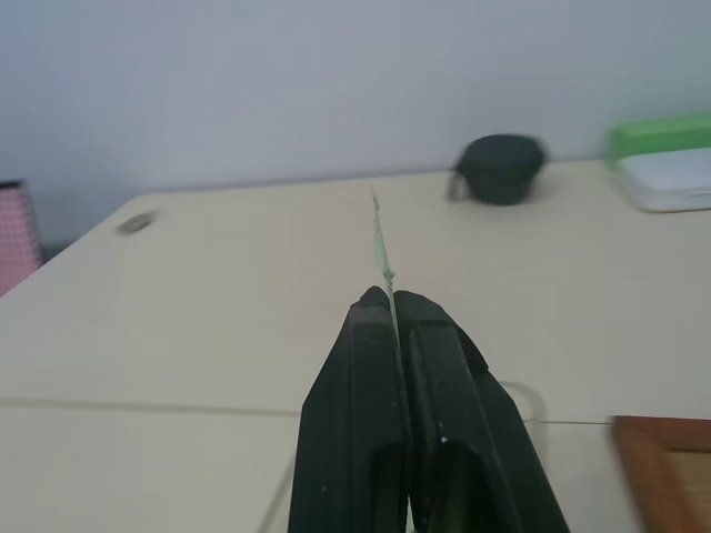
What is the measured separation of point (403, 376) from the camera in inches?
2.71

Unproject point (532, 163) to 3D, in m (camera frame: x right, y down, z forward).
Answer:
(0.173, -0.104, 0.425)

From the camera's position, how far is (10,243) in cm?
57.1

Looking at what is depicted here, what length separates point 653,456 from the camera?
20.2 centimetres

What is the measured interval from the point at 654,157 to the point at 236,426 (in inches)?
18.62

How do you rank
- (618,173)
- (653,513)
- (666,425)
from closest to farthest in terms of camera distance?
1. (653,513)
2. (666,425)
3. (618,173)

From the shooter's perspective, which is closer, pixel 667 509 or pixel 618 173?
pixel 667 509

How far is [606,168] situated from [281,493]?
19.22 inches

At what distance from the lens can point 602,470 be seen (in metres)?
0.208

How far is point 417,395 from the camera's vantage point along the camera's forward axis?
0.065m

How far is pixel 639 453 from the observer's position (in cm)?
20.4

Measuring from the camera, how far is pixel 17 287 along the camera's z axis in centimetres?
47.5

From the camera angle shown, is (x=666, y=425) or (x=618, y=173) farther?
(x=618, y=173)

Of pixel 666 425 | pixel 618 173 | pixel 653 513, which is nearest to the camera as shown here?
pixel 653 513

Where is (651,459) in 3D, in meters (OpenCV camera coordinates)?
(0.138, 0.089, 0.201)

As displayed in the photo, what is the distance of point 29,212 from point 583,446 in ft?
2.186

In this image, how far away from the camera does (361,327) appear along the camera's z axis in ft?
0.250

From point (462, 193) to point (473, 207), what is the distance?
0.034m

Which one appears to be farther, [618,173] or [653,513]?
[618,173]

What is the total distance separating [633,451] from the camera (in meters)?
0.205

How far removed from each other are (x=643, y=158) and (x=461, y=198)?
188 millimetres

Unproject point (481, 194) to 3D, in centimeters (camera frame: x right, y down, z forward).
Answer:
(13.1, -7.8, 45.2)
